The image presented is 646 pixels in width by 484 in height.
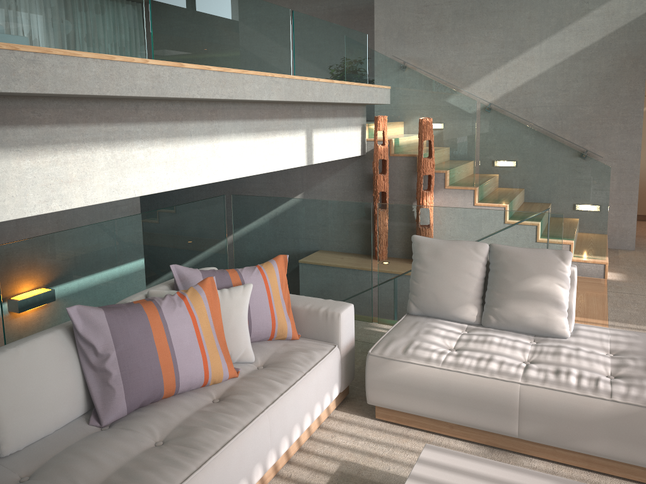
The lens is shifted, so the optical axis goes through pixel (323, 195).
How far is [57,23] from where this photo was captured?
267 centimetres

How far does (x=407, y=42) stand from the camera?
754 cm

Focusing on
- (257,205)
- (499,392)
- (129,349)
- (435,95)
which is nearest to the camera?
(129,349)

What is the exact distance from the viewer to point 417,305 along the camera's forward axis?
3.49 m

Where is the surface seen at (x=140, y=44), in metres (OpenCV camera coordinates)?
(-1.03, -0.86, 3.16)

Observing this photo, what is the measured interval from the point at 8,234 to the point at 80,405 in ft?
8.22

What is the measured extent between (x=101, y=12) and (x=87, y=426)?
6.60ft

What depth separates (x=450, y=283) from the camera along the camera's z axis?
3392mm

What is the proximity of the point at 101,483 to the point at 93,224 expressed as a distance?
6.64ft

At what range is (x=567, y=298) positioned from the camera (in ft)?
10.3

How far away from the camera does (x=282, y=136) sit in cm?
477

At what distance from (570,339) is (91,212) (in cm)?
405

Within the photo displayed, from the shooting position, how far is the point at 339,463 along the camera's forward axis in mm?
2681

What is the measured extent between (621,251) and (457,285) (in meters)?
4.22

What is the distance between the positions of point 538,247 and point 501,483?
2022mm

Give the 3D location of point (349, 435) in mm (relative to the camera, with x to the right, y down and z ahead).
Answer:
(137, 1256, 2916)

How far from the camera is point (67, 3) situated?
272 centimetres

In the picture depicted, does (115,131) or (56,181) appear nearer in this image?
(56,181)

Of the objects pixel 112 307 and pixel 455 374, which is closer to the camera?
pixel 112 307

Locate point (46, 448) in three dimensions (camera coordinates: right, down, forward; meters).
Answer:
(-1.08, 0.99, 2.18)

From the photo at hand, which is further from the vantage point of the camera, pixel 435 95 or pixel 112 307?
pixel 435 95

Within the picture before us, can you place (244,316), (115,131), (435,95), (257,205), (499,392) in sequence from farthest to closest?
(435,95), (257,205), (115,131), (244,316), (499,392)

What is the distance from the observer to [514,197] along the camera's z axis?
5.91 meters
